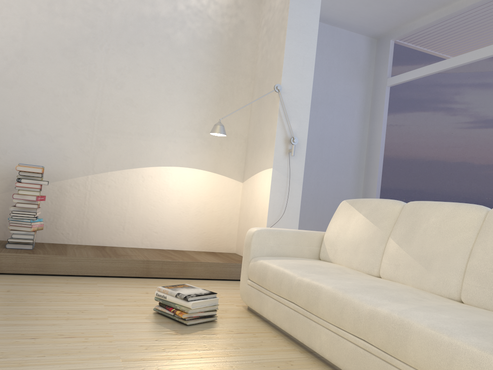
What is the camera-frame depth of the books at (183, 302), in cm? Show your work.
Edges: (156, 295), (218, 302)
Physical size across the line of sight ~ 39.0 cm
Size in the image = sqrt((218 - 156)**2 + (302 - 295)**2) = 62 px
Focal length ~ 430 px
Distance from the camera = focal length * physical size / size in the image = 430 * 39.0 / 62 = 270.5 cm
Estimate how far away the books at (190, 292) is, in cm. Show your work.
Edges: (157, 288), (216, 294)
Physical size across the line of sight ~ 36.9 cm
Size in the image = sqrt((216 - 157)**2 + (294 - 288)**2) = 59 px
Distance from the camera = focal length * physical size / size in the image = 430 * 36.9 / 59 = 268.9 cm
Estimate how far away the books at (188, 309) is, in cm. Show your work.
Edges: (155, 300), (218, 307)
Physical size across the line of sight ~ 39.2 cm
Size in the image = sqrt((218 - 155)**2 + (307 - 300)**2) = 63 px
Distance from the camera = focal length * physical size / size in the image = 430 * 39.2 / 63 = 267.6 cm
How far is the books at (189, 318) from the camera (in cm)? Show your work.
Edges: (153, 308), (215, 314)
Physical size across the line of sight ~ 38.4 cm
Size in the image = sqrt((215 - 153)**2 + (314 - 308)**2) = 62 px
Distance from the camera = focal length * physical size / size in the image = 430 * 38.4 / 62 = 266.3 cm
